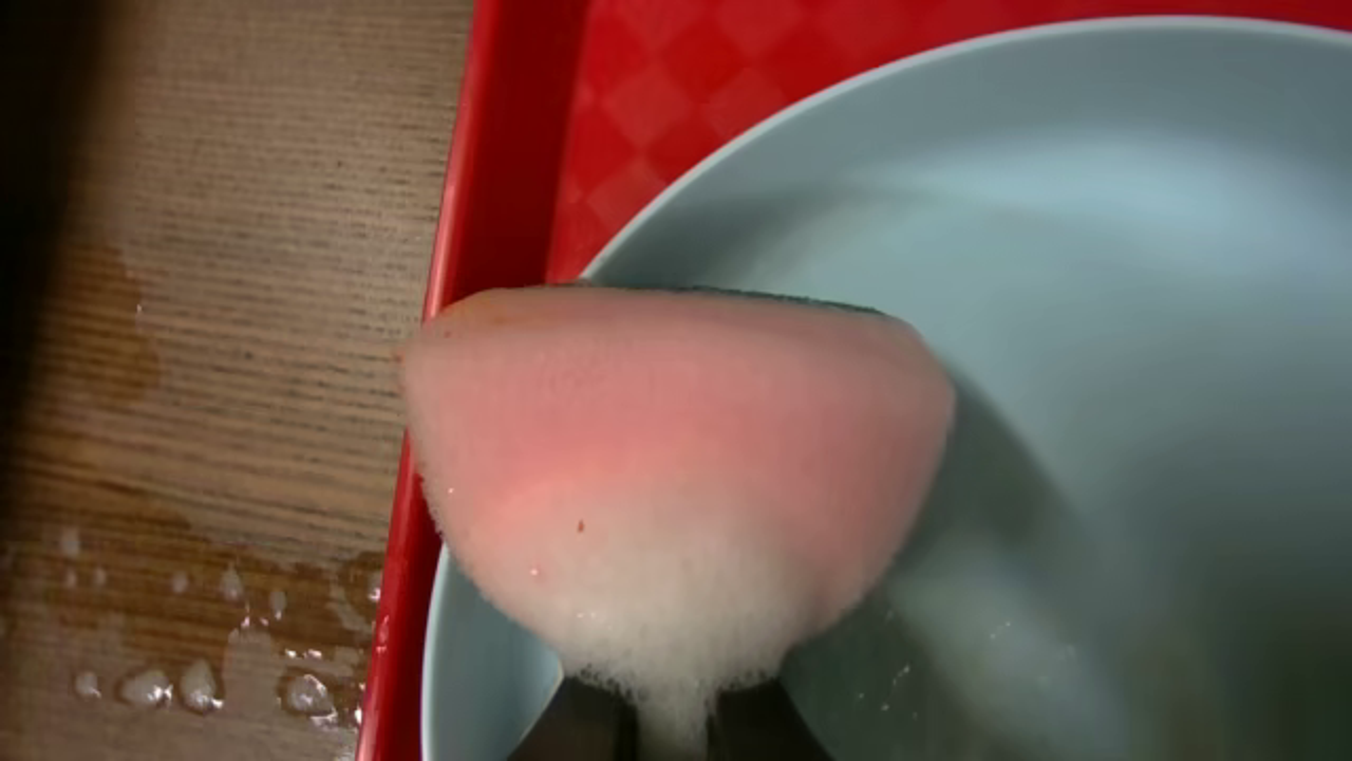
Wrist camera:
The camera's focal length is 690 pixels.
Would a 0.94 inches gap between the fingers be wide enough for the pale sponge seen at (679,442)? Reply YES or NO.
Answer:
NO
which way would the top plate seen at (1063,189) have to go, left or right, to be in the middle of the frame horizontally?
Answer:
left
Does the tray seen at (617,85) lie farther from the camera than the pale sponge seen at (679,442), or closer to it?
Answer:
farther
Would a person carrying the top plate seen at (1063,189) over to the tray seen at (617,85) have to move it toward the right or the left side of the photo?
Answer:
left
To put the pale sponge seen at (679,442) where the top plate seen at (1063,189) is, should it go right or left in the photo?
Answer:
right
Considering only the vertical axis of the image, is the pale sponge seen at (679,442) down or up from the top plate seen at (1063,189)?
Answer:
down
